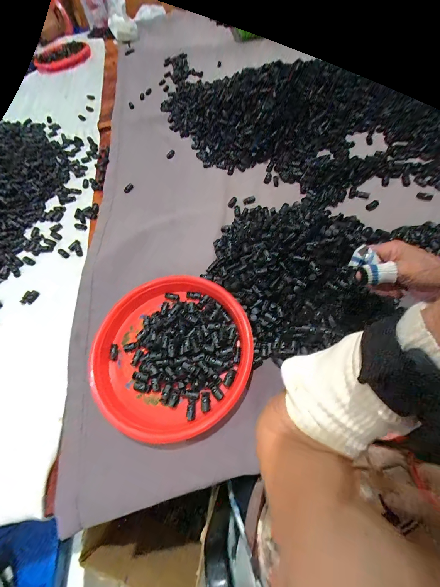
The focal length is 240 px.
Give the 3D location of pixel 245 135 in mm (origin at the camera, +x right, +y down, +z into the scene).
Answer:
(64, -396, 613)

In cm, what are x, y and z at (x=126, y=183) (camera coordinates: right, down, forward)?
(-24.0, -28.3, 62.8)

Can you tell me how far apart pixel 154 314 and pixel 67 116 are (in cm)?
81.4

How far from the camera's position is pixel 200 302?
442 mm

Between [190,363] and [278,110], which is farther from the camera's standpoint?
[278,110]

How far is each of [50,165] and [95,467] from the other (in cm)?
75.2

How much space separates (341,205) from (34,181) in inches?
30.00

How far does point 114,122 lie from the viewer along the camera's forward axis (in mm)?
731

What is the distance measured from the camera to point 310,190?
544mm

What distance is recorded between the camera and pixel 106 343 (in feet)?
1.352

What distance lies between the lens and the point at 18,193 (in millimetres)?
616

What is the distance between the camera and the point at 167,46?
2.776 ft

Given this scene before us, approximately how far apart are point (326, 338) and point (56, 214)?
26.06 inches

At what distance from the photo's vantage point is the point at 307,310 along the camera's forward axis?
40.5 cm

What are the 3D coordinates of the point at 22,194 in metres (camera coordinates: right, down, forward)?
(-0.499, -0.250, 0.618)

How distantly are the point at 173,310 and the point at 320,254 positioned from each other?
27.6cm

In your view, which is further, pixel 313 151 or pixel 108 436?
pixel 313 151

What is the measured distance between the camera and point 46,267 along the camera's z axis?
52.7 cm

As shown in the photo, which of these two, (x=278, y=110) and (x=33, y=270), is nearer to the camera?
(x=33, y=270)

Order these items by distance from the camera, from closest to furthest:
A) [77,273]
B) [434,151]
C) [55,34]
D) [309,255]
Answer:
[309,255]
[77,273]
[434,151]
[55,34]

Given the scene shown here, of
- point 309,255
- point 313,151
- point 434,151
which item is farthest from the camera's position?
point 313,151

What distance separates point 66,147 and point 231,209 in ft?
1.865

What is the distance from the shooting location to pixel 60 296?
485 millimetres
